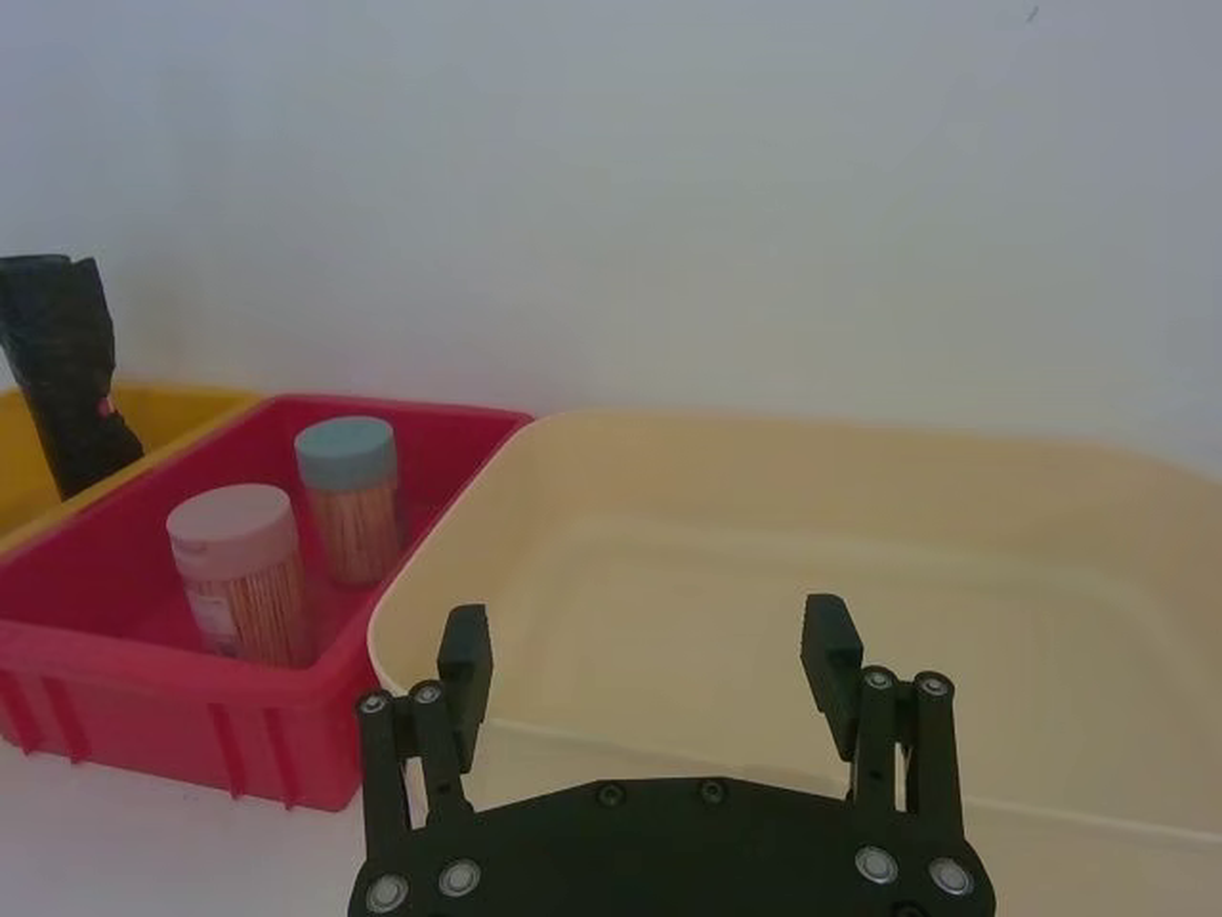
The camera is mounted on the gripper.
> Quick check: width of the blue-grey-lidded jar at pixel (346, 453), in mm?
42 mm
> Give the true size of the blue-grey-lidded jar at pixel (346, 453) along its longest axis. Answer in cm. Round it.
9 cm
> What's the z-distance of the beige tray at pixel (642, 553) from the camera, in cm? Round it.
40 cm
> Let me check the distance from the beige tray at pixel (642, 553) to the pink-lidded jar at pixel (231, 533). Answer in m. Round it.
0.20 m
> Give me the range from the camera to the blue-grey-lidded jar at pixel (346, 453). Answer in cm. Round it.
37 cm
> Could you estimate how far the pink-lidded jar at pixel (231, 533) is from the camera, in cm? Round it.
30 cm
